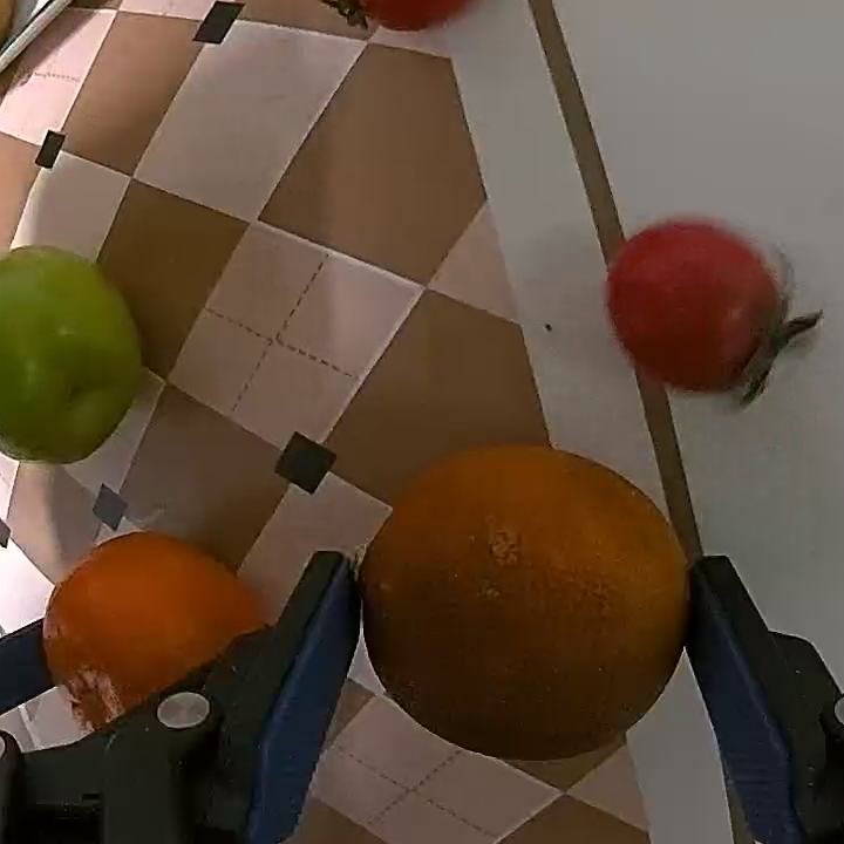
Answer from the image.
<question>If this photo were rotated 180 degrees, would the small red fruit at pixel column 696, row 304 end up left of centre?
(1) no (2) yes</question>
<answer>2</answer>
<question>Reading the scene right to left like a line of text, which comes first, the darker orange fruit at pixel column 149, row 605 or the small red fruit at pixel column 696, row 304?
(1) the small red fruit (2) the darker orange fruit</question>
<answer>1</answer>
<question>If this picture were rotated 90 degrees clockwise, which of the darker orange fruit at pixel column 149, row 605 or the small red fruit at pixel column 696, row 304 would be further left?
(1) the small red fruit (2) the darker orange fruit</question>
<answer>2</answer>
